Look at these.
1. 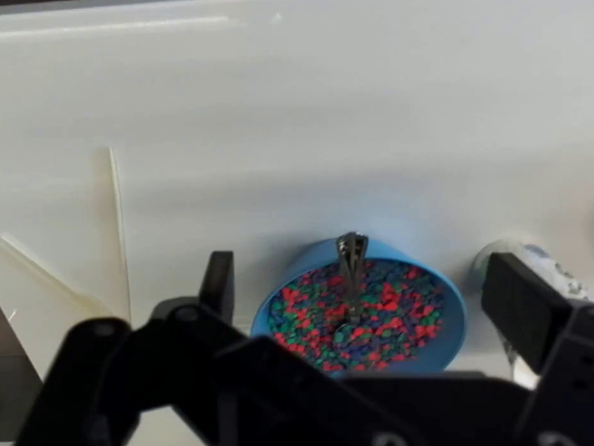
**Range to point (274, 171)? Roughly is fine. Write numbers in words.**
thirty-seven centimetres

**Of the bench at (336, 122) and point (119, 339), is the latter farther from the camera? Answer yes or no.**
no

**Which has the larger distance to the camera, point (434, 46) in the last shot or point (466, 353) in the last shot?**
point (466, 353) in the last shot

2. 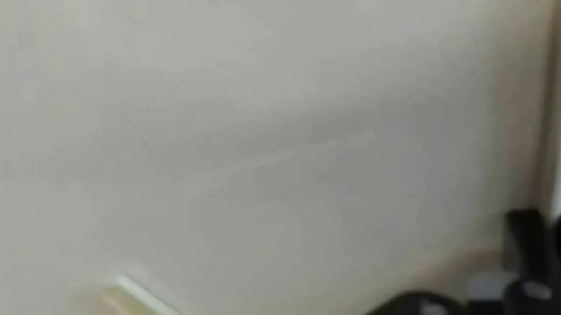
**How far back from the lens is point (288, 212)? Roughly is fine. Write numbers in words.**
seventeen centimetres

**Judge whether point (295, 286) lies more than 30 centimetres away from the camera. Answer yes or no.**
no

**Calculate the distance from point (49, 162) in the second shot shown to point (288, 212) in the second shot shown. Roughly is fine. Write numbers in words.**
five centimetres

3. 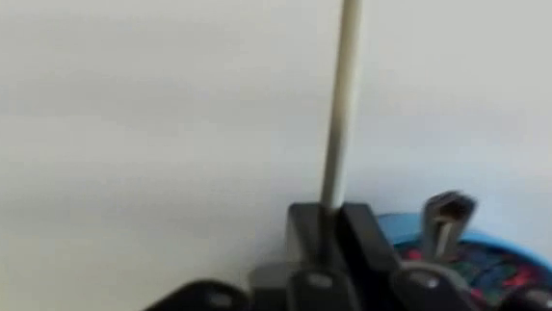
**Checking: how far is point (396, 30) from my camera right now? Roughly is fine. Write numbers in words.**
thirty-six centimetres

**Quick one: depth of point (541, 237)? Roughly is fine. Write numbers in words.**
forty-two centimetres

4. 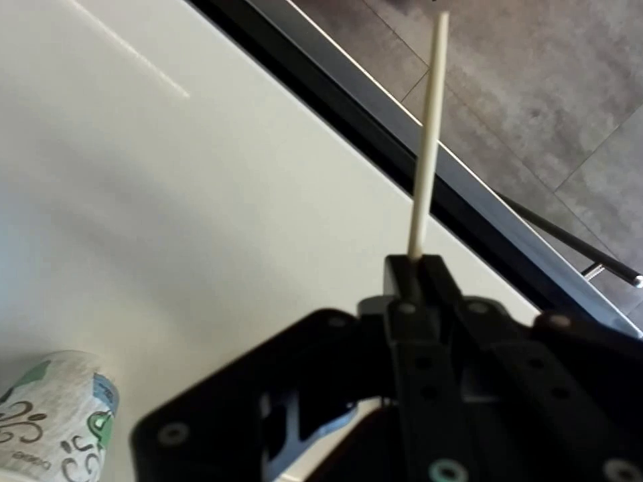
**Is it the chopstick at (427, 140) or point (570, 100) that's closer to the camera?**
the chopstick at (427, 140)

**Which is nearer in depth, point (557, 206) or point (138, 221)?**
point (138, 221)

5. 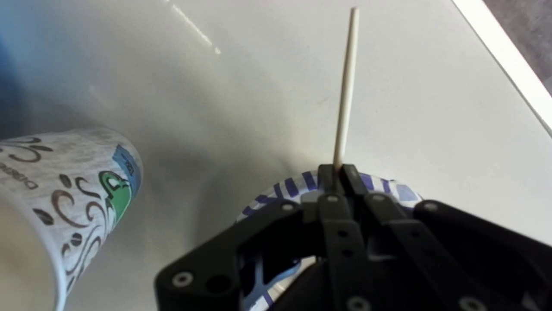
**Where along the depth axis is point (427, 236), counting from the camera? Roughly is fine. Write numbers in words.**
ten centimetres

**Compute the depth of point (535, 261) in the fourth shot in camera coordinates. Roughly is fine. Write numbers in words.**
thirty-nine centimetres

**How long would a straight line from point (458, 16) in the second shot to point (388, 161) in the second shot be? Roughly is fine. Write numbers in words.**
four centimetres

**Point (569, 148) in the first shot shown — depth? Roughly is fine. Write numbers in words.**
thirty-seven centimetres

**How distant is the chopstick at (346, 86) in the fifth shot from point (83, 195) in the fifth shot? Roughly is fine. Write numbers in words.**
thirteen centimetres

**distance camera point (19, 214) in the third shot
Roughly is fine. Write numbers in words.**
forty centimetres

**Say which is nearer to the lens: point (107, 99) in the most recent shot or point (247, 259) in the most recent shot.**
point (247, 259) in the most recent shot

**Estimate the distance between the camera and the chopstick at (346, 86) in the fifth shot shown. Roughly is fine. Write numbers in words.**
fourteen centimetres

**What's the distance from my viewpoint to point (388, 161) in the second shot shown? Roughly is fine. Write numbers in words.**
sixteen centimetres

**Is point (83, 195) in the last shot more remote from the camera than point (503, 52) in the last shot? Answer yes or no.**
no

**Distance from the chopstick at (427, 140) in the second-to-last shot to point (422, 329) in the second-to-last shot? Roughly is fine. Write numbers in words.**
six centimetres

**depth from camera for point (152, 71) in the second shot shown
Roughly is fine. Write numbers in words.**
sixteen centimetres

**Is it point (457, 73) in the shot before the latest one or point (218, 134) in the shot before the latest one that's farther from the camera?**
point (457, 73) in the shot before the latest one

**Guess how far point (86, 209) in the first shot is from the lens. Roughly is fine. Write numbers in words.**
thirty-eight centimetres

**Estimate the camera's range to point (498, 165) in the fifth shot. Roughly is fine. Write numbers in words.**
twenty-three centimetres

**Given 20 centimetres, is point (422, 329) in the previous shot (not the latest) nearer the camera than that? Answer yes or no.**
yes

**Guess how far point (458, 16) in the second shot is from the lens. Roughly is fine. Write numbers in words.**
fourteen centimetres

